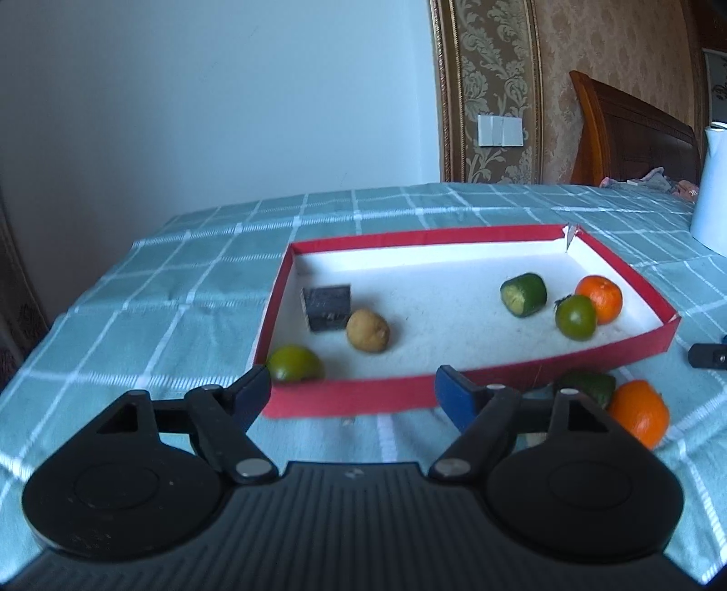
Between the green lime at (294, 363) and the cucumber chunk at (524, 294), the lens is nearest to the green lime.
Between the brown fruit at (368, 331) and the red tray at (346, 405), the lens is nearest to the red tray.
Between pixel (308, 234) and the orange at (600, 299), the lens is nearest to the orange at (600, 299).
Between pixel (483, 344) and pixel (312, 28), the lens is nearest to pixel (483, 344).
Between pixel (366, 275) and the green citrus at (576, 317), the lens is nearest to the green citrus at (576, 317).
In this photo, of pixel (242, 107) and pixel (121, 389), the more distant one is pixel (242, 107).
In camera coordinates, pixel (350, 368) has a depth of 21.9 centimetres.
The Euclidean distance from the brown fruit at (368, 331) to the green citrus at (576, 317) measures 15.2 centimetres.
